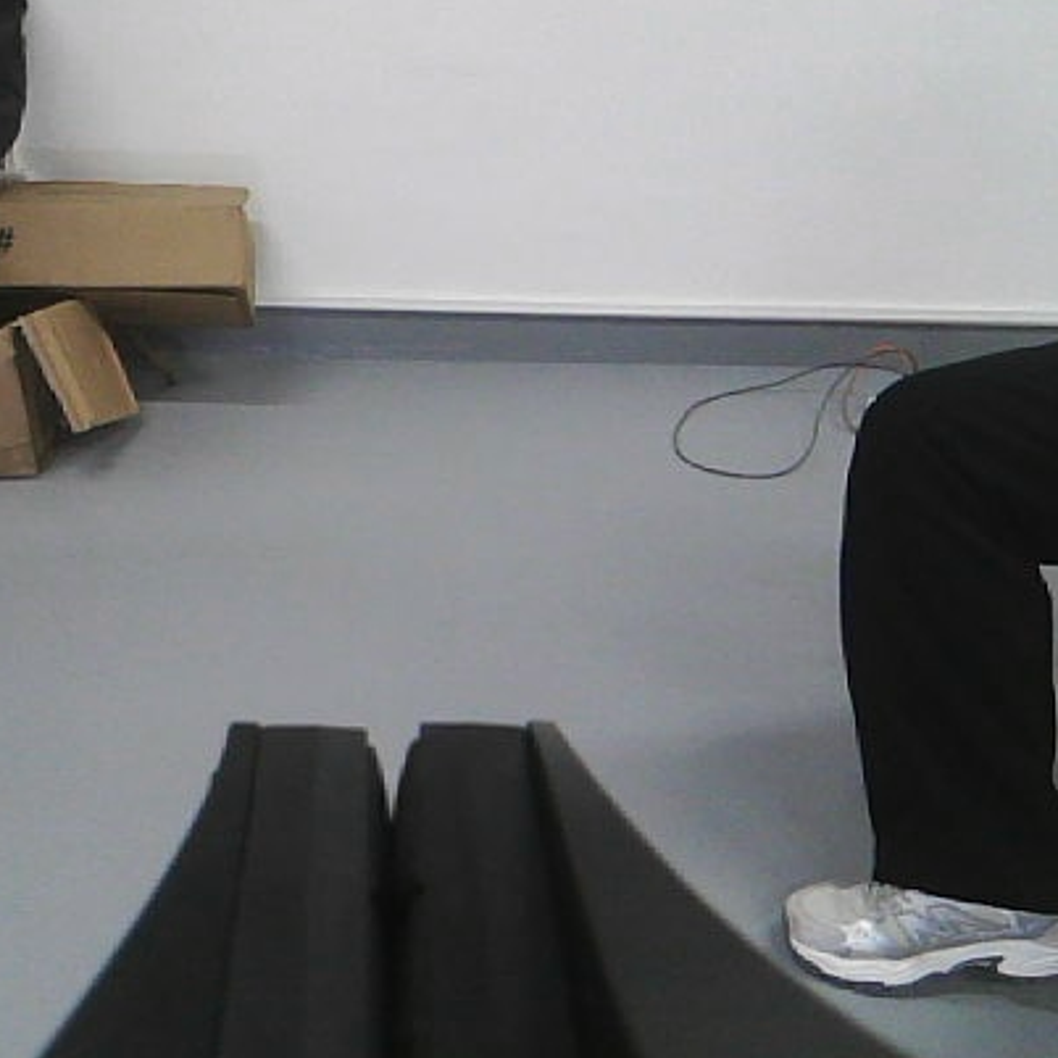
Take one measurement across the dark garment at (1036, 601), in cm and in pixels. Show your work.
Real span ~ 51.0 cm
Edge pixels: (1036, 348), (1036, 909)
Span in the image = 909 - 348 = 561 px
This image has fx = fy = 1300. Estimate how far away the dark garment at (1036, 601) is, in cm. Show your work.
Depth = focal length * real span / span in the image = 1300 * 51.0 / 561 = 118.2 cm
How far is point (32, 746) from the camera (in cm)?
153.2
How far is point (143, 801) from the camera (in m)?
1.45
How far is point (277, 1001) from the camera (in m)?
0.09
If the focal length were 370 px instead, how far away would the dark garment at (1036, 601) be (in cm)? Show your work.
Depth = focal length * real span / span in the image = 370 * 51.0 / 561 = 33.6 cm
